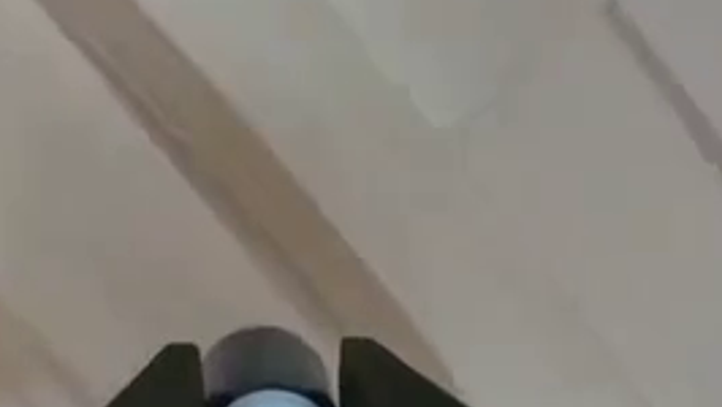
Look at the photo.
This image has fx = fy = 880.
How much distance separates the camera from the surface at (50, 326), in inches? Close to 6.5 inches.
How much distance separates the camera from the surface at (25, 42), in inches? Close to 6.4 inches.
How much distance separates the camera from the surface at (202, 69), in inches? Close to 6.7 inches.
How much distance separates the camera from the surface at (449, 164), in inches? Close to 7.1 inches.
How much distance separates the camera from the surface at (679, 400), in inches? Close to 7.6 inches.
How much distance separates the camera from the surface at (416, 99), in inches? Close to 7.1 inches.
